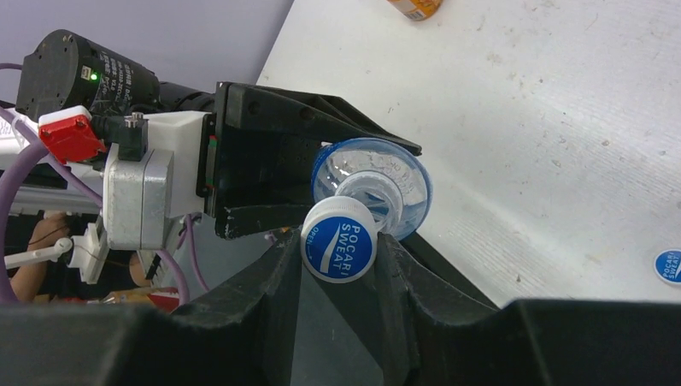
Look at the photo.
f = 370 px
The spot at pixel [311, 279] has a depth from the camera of 59 centimeters.
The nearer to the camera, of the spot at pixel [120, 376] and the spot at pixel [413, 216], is the spot at pixel [120, 376].
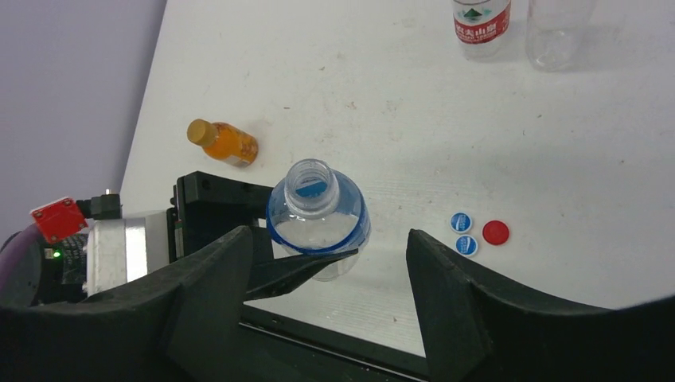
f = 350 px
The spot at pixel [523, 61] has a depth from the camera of 47 centimeters.
